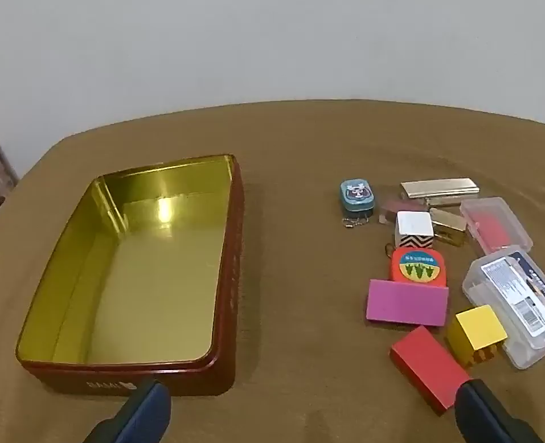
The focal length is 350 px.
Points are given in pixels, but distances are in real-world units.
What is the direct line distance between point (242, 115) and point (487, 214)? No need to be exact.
0.37 meters.
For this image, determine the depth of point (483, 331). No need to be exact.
0.18 meters.
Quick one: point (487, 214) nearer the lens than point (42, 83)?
Yes.
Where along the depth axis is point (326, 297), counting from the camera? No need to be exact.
0.25 meters.
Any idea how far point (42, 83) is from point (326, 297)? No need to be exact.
0.71 meters.
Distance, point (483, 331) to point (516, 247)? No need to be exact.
0.08 meters.
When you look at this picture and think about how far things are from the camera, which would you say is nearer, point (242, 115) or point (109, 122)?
Point (242, 115).
